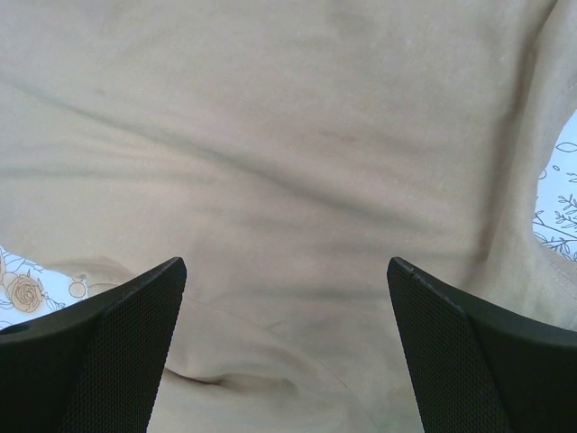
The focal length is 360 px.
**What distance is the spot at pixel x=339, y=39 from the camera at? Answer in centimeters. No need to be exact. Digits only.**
20

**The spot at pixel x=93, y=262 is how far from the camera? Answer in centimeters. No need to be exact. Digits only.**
24

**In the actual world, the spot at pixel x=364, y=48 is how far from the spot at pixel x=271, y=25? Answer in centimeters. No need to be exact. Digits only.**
6

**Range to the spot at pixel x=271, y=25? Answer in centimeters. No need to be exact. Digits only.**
21

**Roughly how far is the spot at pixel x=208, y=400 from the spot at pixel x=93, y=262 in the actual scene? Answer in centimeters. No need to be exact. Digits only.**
12

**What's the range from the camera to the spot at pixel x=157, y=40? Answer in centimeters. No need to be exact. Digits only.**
22

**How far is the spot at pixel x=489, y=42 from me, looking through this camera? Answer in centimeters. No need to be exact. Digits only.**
19

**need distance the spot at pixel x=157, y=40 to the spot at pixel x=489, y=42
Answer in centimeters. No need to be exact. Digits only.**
19

